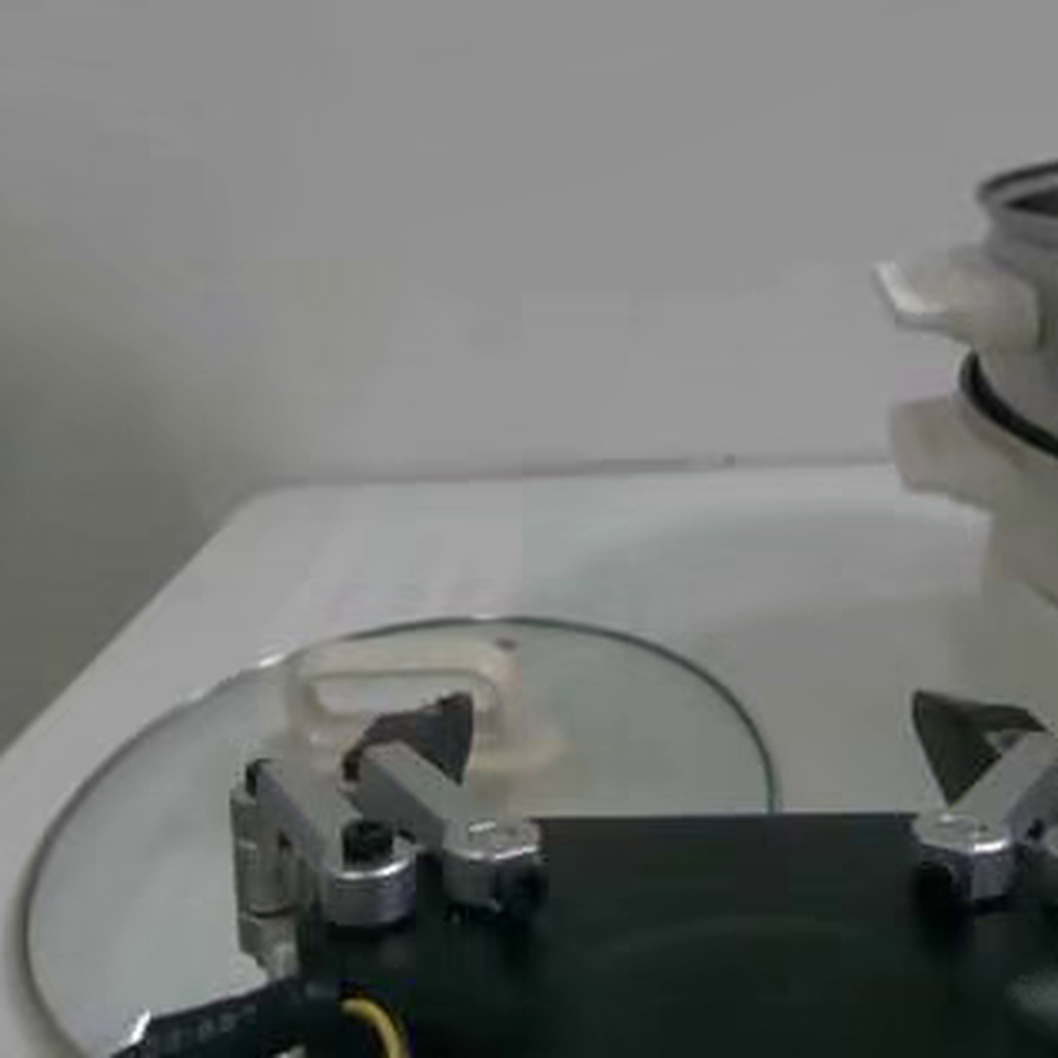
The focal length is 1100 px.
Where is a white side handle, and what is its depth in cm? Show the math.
Pixel: (949, 294)
Edge pixels: (883, 299), (1036, 299)
Size in pixels = 1036 − 883 = 153 px
True size ≈ 4.9 cm
Distance from the camera = focal length × true size ÷ size in pixels = 1100 × 4.9 ÷ 153 = 35.2 cm
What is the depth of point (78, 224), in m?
0.720
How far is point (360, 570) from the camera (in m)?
0.640
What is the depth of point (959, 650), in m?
0.519
